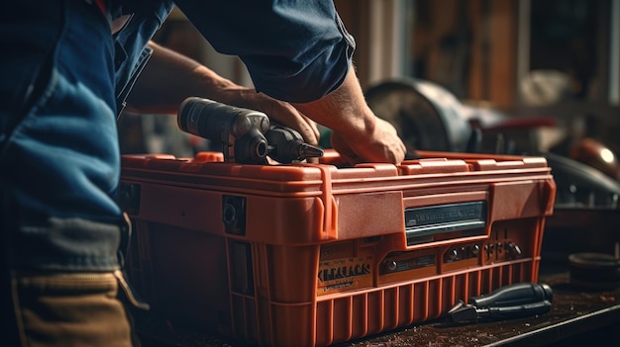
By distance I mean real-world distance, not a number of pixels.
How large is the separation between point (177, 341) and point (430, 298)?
36cm

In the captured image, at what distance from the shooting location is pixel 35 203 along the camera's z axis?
61cm

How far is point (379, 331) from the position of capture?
910 mm

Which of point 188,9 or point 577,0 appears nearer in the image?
point 188,9

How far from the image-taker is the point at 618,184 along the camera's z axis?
170 centimetres

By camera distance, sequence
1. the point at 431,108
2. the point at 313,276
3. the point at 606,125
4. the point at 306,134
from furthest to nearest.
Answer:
1. the point at 606,125
2. the point at 431,108
3. the point at 306,134
4. the point at 313,276

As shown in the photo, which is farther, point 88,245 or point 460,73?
point 460,73

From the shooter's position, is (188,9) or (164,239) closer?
(188,9)

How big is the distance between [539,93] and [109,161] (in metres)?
3.48

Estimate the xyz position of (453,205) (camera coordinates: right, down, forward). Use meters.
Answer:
(0.21, 0.05, 0.96)

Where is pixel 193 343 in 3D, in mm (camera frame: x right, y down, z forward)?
(-156, 229, 892)

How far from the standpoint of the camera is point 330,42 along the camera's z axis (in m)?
0.79

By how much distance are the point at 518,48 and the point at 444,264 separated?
3097 millimetres

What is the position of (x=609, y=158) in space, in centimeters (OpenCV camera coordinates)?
(87, -4, 193)

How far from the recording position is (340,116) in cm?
96

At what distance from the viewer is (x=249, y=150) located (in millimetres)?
875

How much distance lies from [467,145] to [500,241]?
458 millimetres

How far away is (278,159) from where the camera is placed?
3.02ft

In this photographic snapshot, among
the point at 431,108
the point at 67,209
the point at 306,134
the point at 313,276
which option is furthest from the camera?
the point at 431,108

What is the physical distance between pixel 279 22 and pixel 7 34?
0.28m

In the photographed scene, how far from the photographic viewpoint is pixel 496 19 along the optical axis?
395 centimetres

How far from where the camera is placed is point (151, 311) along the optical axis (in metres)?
1.03

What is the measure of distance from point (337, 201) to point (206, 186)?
18cm
